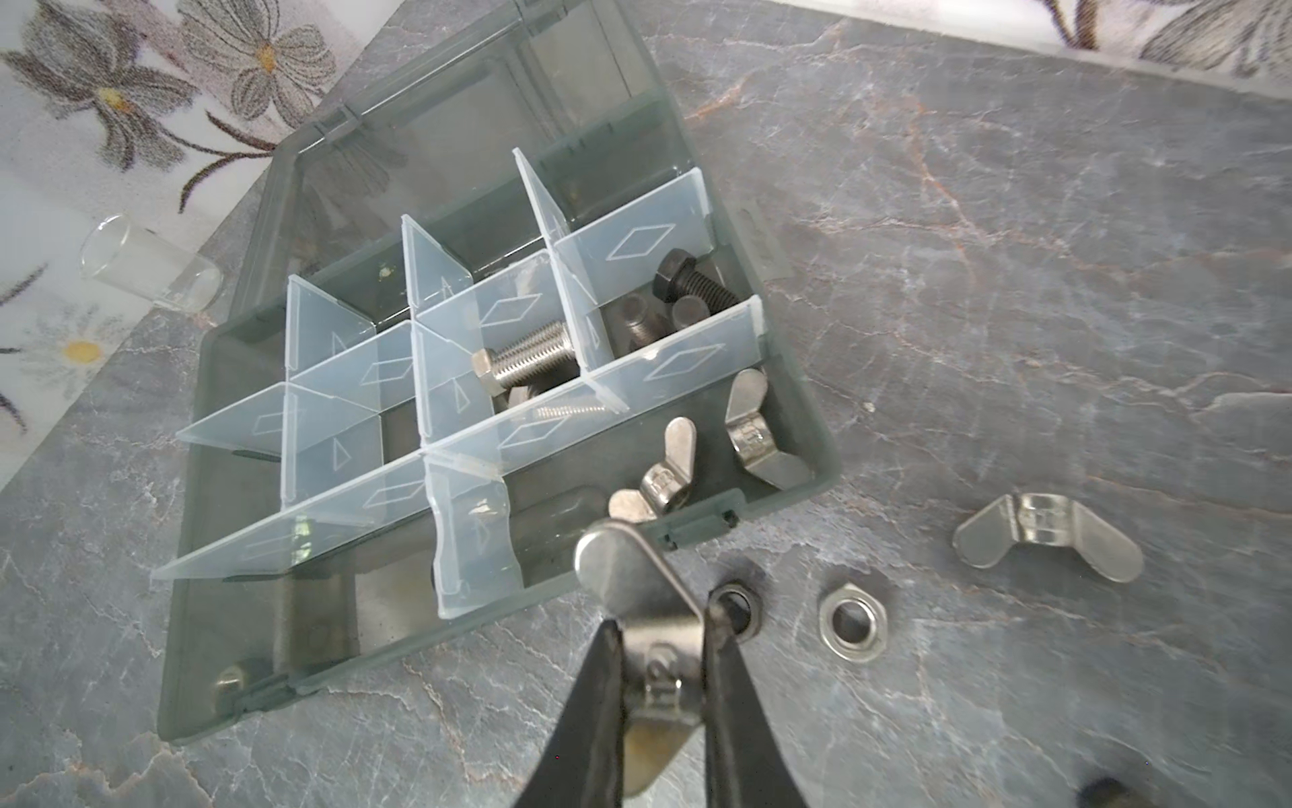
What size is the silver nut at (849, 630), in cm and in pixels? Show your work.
Actual size: about 2.3 cm
Opposite edges: (834, 652), (873, 597)
Size in pixels = sqrt((873 - 834)^2 + (652 - 597)^2) = 67 px
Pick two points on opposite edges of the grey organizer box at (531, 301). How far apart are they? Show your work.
Actual size: about 31.9 cm
Opposite edges: (182, 437), (758, 213)
Size in pixels = sqrt((758 - 182)^2 + (437 - 213)^2) = 618 px
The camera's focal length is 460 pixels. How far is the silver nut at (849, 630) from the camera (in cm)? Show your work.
Depth = focal length * actual size / size in pixels = 460 * 2.3 / 67 = 15.8 cm
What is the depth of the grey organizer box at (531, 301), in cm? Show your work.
Depth = focal length * actual size / size in pixels = 460 * 31.9 / 618 = 23.7 cm
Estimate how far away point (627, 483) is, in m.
0.217
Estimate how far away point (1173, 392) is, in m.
0.172
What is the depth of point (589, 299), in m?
0.234
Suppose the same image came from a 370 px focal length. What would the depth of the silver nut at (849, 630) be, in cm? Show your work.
Depth = focal length * actual size / size in pixels = 370 * 2.3 / 67 = 12.7 cm
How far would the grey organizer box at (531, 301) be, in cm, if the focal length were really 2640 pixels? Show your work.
Depth = focal length * actual size / size in pixels = 2640 * 31.9 / 618 = 136.3 cm
